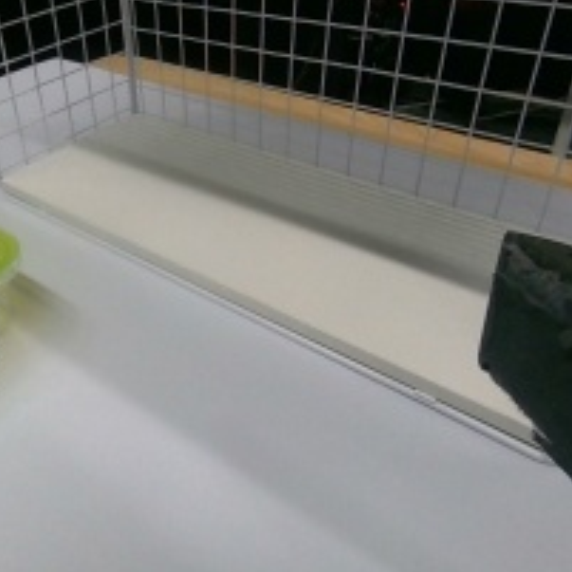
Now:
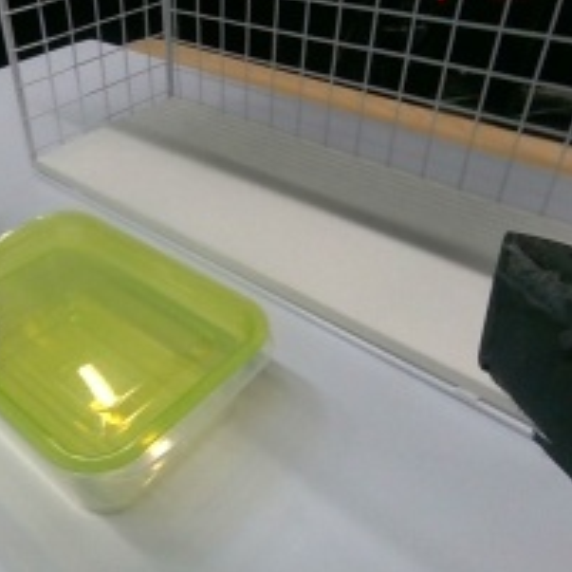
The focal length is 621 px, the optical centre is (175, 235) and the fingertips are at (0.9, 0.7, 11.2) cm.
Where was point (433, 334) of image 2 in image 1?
[391, 338]
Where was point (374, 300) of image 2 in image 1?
[334, 307]
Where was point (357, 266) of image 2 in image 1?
[317, 274]
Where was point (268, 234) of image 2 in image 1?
[231, 247]
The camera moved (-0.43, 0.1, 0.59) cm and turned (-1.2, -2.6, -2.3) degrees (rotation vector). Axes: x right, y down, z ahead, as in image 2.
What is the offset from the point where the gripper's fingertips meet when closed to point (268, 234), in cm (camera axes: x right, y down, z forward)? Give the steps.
Match in image 1: (231, 247)
Lens distortion: small
Without the rotation = (231, 247) rotated by (1.2, 2.6, 2.3) degrees = (259, 237)
Parallax in x = 259 − 268 = -9 px, too small to triangulate
Estimated depth ≈ 37.6 cm
Right of the camera = (x − centre x) × depth / focal length = (268 − 175) × 37.6 / 621 = 5.6 cm
Down from the camera = (y − centre y) × depth / focal length = (234 − 235) × 37.6 / 621 = -0.1 cm
Offset = (right, down, depth) − fingertips = (5.6, -0.1, 37.6) − (0.9, 0.7, 11.2) = (4.7, -0.8, 26.4) cm
Would closing now pinch that exact spot? no
